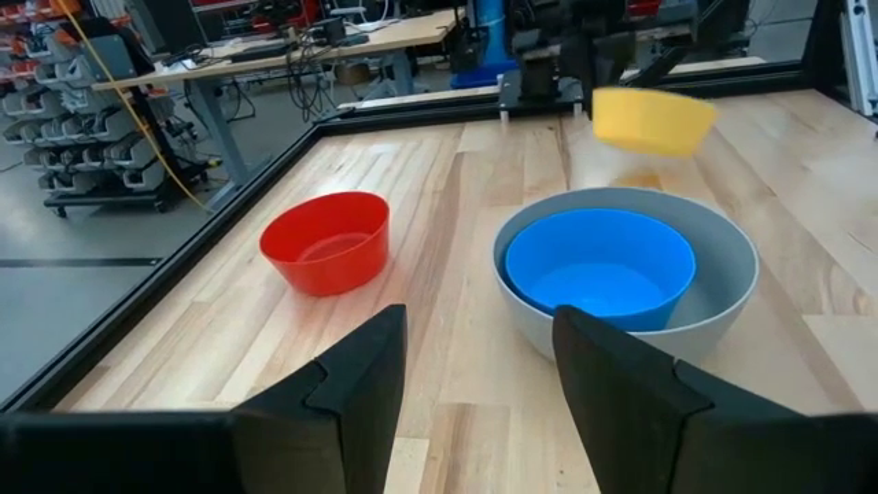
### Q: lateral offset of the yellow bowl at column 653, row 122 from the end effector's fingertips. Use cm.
18.7cm to the right

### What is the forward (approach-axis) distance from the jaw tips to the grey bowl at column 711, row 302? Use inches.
6.4in

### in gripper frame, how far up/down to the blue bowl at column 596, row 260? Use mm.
70mm down

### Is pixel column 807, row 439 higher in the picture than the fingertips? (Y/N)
N

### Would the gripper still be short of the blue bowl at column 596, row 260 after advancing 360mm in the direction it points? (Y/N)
N

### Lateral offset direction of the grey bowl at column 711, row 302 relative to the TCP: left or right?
right

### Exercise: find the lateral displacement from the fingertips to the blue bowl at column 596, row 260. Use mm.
110mm to the right

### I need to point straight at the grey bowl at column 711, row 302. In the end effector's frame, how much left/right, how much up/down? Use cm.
16.5cm to the right / 7.5cm down

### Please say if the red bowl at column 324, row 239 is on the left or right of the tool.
left

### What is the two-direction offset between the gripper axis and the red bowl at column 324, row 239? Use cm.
13.0cm to the left / 8.6cm down

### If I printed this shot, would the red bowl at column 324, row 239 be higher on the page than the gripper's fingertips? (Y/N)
Y

